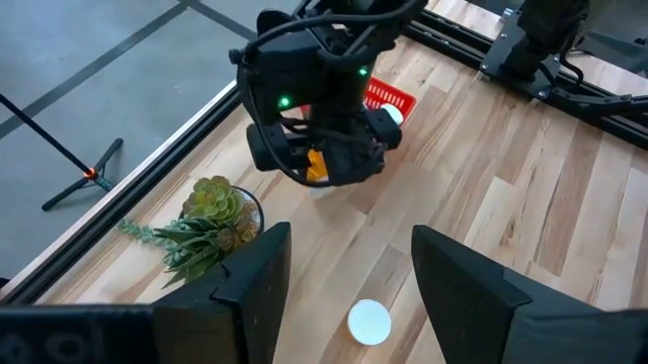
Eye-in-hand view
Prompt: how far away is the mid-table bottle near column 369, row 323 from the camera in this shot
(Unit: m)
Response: around 0.342 m

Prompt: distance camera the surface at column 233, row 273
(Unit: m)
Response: around 0.070 m

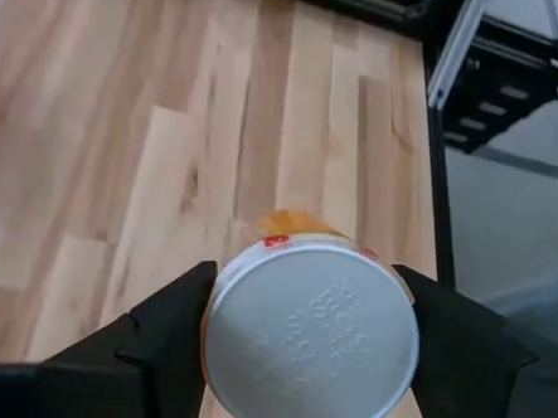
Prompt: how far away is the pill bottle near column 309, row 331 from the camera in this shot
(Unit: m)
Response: around 0.083 m

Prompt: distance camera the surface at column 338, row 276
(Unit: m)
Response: around 0.082 m

